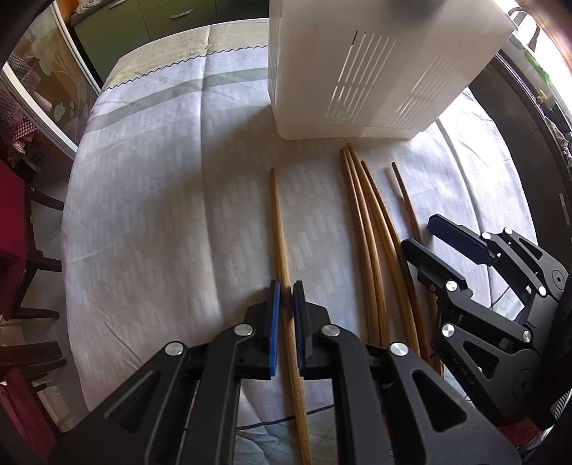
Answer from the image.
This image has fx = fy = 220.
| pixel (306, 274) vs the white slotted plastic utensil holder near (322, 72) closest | the white slotted plastic utensil holder near (322, 72) |
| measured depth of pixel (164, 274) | 12.4 cm |
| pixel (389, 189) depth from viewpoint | 15.2 cm |
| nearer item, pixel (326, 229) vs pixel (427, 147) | pixel (326, 229) |
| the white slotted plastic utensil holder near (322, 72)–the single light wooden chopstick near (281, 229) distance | 9.5 cm |
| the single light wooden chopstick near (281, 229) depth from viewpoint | 13.6 cm |
